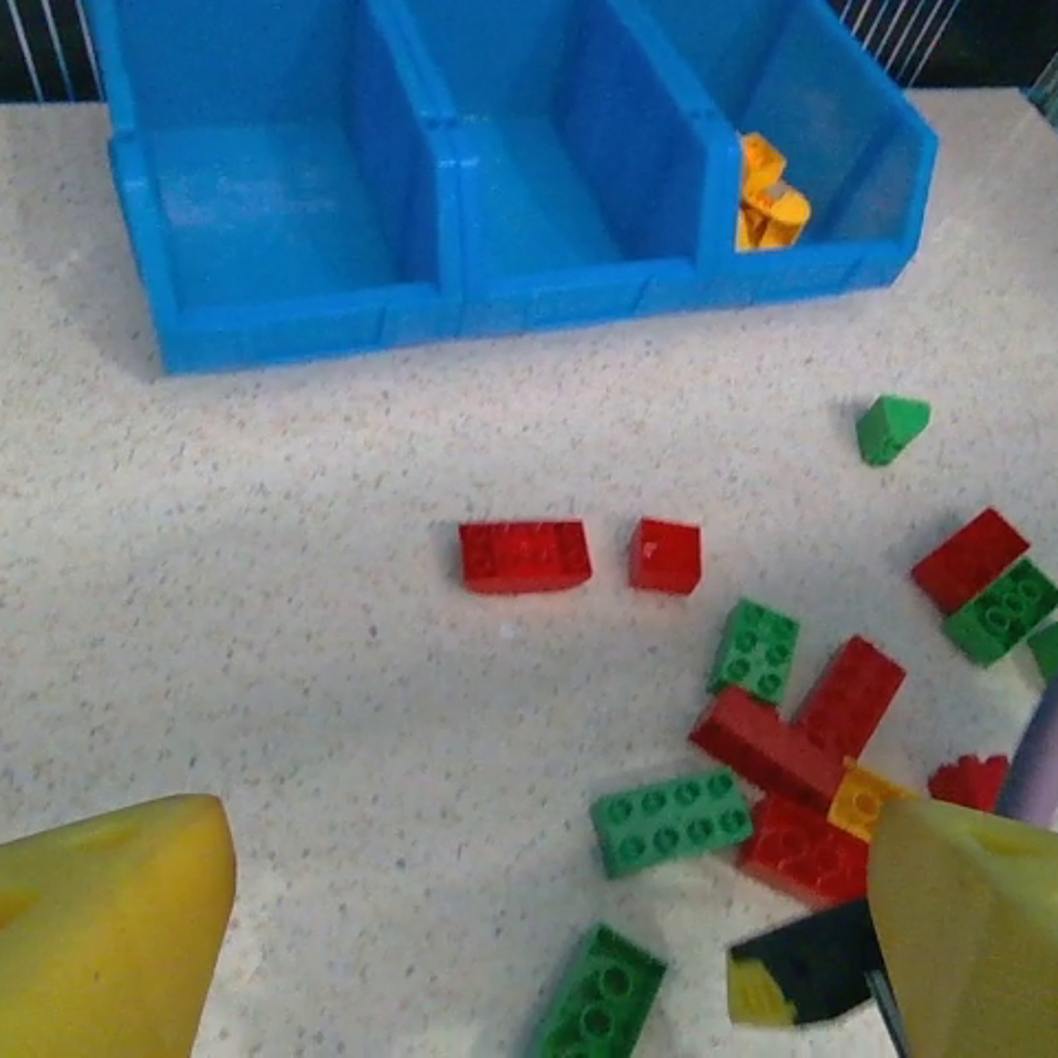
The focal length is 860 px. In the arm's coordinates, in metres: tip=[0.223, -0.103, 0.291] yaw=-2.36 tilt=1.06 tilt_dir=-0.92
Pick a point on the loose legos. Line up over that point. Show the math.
Loose legos: pixel (851, 699)
Going straight down, the gripper lands at: (385, 1006)
Error right in the picture ≈ 0.207 m
Error up in the picture ≈ 0.133 m
Picture right, in the arm's axes = (cos(yaw), sin(yaw)) = (cos(-2.36), sin(-2.36)) = (-0.710, -0.704)
Picture up, in the arm's axes = (-sin(yaw), cos(yaw)) = (0.704, -0.710)
Move = error right · picture right + error up · picture up = 0.207 · (-0.710, -0.704) + 0.133 · (0.704, -0.710) = (-0.053, -0.240) m
New position = tip + move = (0.223, -0.103) + (-0.053, -0.240) = (0.170, -0.343) m
Distance to move = √((-0.053)² + (-0.240)²) = 0.246 m
Lined up already (within 0.02 m)? 0.246 ≥ 0.02, so no
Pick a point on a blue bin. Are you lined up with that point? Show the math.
Blue bin: pixel (424, 311)
Going straight down, the gripper lands at: (385, 1006)
Error right in the picture ≈ -0.017 m, after correcting for the viewing angle (in raw pixels, the point is right of the landing spot)
Error up in the picture ≈ 0.314 m
Picture right, in the arm's axes = (cos(yaw), sin(yaw)) = (cos(-2.36), sin(-2.36)) = (-0.710, -0.704)
Picture up, in the arm's axes = (-sin(yaw), cos(yaw)) = (0.704, -0.710)
Move = error right · picture right + error up · picture up = -0.017 · (-0.710, -0.704) + 0.314 · (0.704, -0.710) = (0.233, -0.211) m
New position = tip + move = (0.223, -0.103) + (0.233, -0.211) = (0.456, -0.314) m
Distance to move = √(0.233² + (-0.211)²) = 0.314 m
Lined up (within 0.02 m)? 0.314 ≥ 0.02, so no
